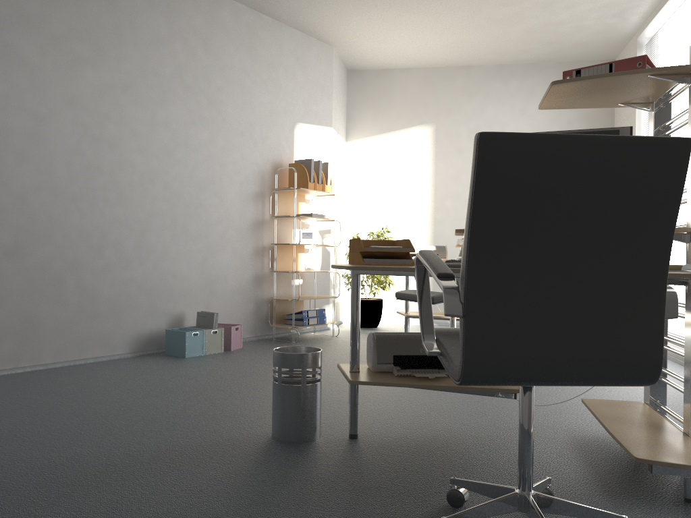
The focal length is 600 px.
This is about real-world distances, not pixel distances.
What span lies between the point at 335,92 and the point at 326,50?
45cm

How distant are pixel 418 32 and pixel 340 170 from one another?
5.61 feet

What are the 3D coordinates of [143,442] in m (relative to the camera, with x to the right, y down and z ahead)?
(-0.82, 0.74, 2.42)

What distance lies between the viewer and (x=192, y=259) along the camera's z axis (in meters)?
4.90

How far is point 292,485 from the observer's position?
199 centimetres

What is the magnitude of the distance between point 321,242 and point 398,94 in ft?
6.94

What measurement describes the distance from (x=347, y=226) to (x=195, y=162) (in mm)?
2572

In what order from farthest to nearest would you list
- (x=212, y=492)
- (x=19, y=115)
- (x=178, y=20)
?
(x=178, y=20), (x=19, y=115), (x=212, y=492)

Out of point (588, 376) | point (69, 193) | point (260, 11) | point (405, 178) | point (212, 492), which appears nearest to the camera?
point (588, 376)

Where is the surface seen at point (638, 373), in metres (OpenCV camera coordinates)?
(0.70, 0.28, 1.44)

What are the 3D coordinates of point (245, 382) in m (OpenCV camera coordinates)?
(-0.60, 0.74, 3.60)

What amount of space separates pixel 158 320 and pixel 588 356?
151 inches

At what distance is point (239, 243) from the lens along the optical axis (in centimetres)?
531

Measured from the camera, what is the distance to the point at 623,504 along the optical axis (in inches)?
74.0

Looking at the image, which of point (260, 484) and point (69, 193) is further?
point (69, 193)

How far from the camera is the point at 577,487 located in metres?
2.02

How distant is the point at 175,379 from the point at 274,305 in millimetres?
2063

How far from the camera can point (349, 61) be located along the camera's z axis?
22.3 feet

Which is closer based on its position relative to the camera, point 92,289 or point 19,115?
point 19,115

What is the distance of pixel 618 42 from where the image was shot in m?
6.06

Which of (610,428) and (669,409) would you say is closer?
(610,428)

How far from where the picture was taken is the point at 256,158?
546cm

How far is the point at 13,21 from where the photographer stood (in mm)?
3769
